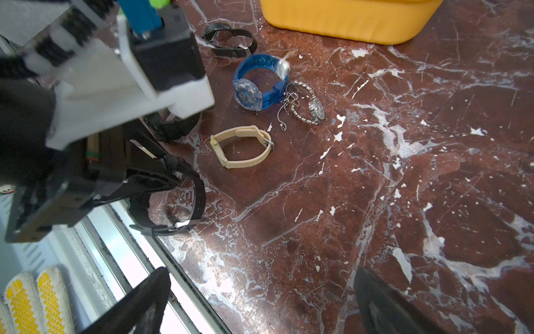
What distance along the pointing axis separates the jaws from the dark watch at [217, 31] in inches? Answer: About 10.4 in, forward only.
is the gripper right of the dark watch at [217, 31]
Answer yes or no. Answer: yes
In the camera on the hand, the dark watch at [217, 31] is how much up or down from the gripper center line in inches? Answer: Just 5.2 in up.
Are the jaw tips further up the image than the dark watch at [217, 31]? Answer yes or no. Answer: No.
